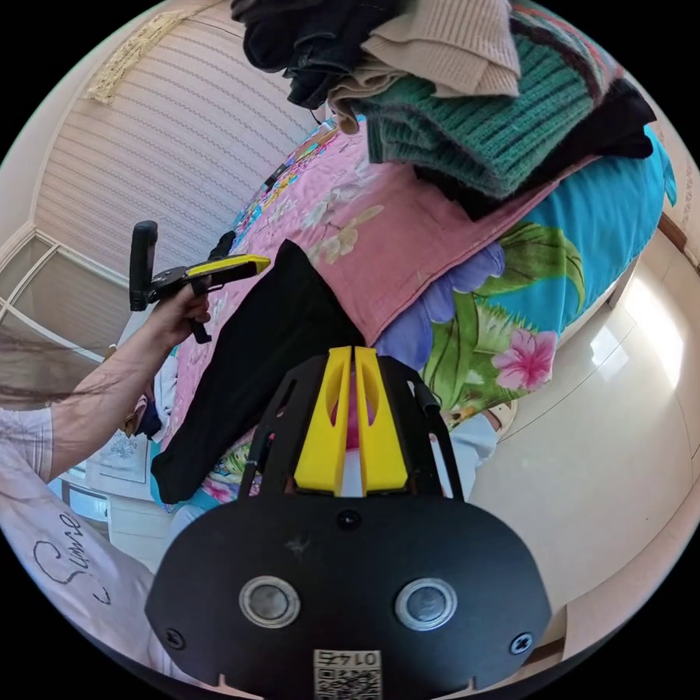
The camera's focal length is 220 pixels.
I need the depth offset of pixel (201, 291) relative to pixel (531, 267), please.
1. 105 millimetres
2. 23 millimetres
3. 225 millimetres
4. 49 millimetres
1. 105 millimetres
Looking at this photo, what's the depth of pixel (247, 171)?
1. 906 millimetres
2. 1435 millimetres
2. 1435 millimetres
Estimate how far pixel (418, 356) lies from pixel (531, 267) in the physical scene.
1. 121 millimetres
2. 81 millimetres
1. 121 millimetres
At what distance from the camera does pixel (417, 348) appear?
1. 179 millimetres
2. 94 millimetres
1. 179 millimetres
